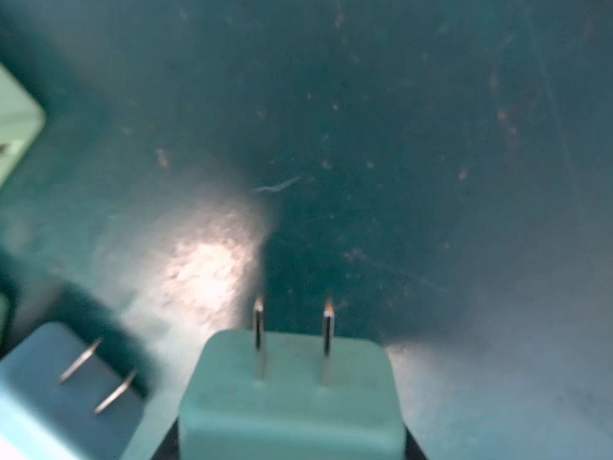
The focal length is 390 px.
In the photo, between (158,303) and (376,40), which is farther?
(158,303)

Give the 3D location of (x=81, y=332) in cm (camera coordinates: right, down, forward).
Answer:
(-7.1, 2.9, 11.7)

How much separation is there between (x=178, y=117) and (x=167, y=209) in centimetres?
2.3

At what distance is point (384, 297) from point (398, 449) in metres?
0.042

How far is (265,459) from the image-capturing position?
7.2 cm

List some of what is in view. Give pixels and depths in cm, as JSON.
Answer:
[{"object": "green plug", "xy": [289, 414], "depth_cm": 7.2}]

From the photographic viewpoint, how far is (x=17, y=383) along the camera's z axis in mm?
96

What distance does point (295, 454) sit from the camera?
0.071m

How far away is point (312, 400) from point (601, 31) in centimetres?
9.4

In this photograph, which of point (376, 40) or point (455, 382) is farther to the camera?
point (455, 382)

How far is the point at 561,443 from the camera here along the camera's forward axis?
0.400 feet

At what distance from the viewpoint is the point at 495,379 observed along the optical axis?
116 mm

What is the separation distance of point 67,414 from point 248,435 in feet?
0.205

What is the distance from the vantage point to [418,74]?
0.092 m

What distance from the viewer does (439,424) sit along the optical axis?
0.400 feet

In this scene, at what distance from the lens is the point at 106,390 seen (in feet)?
0.365

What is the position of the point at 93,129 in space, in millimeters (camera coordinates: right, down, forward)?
(-56, -25, 98)
